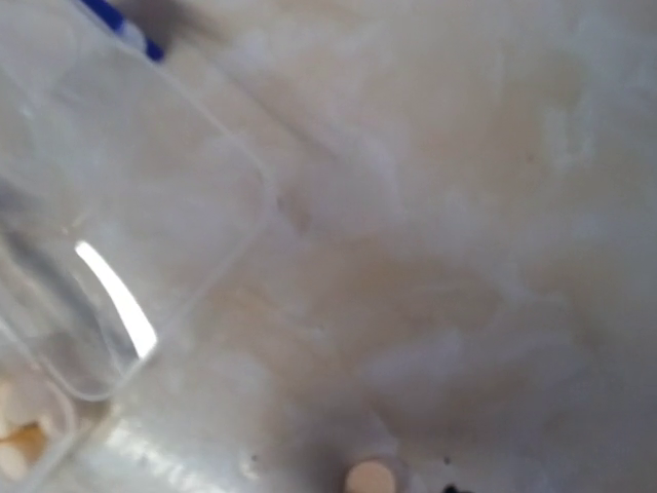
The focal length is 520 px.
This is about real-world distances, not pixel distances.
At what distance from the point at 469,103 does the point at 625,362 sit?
70mm

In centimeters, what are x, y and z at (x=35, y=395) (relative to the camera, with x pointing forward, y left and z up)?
(12.4, 7.5, -3.9)

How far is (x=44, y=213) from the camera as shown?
126 mm

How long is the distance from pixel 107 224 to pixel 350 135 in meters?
0.06

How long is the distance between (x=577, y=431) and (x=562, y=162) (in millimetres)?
62

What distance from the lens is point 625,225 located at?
0.366ft

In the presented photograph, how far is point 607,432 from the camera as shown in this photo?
0.11m

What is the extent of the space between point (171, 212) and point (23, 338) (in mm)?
53

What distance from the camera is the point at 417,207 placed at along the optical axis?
0.383 ft

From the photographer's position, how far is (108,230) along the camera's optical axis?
124mm

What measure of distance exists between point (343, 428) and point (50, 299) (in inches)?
3.14

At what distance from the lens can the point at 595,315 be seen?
11.1 centimetres

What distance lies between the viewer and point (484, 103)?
0.382 feet

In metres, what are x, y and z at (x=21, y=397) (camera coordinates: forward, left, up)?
(0.124, 0.080, -0.040)

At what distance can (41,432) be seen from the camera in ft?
0.40

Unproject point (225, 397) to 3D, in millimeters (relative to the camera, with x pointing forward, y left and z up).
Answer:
(119, 23, -35)

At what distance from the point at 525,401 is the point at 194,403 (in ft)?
0.25

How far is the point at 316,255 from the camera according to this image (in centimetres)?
11.8
